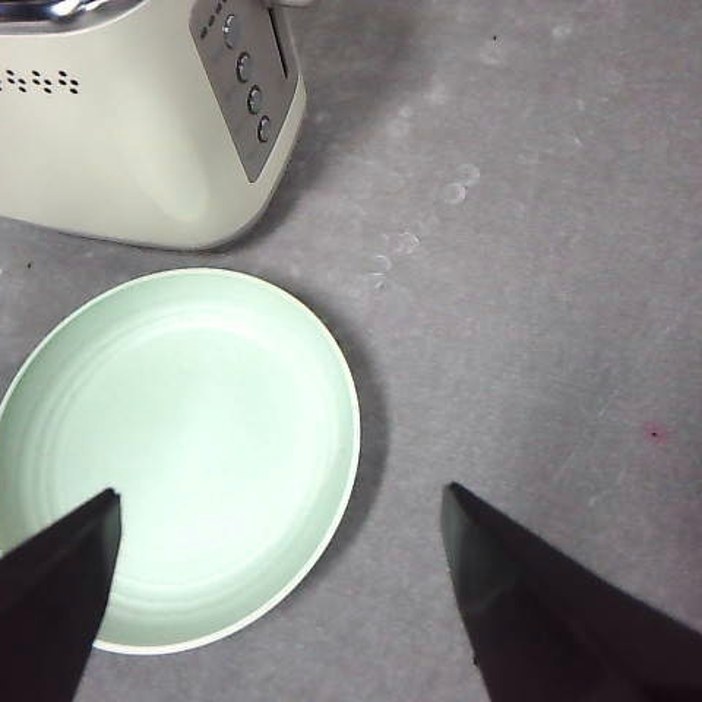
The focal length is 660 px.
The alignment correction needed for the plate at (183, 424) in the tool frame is 5.4 cm left and 9.8 cm down.
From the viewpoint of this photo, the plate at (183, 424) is 36.2 cm away.
